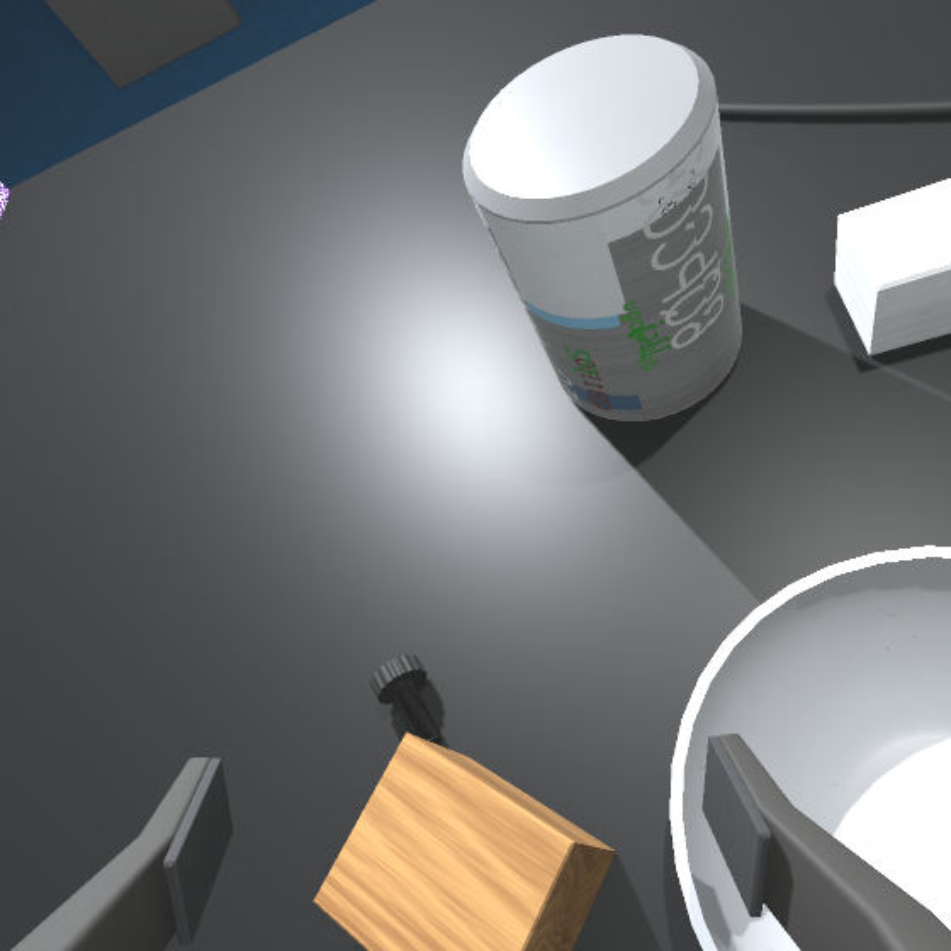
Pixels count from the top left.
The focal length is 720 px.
> The gripper must shift which way to line up with pixel (596, 739), left or right?
right
> How much more must the gripper move forward for its fingers to be level with the bolt at (405, 690) in centimetres? Round it. Write numbers in words.
ten centimetres
> remaining gripper advance to the block at (461, 863) in centimetres? Round it. Write numbers in words.
three centimetres
> Looking at this wrist-camera photo, should the end effector go up or down to be pointed right at the can at (615, 221)?
up
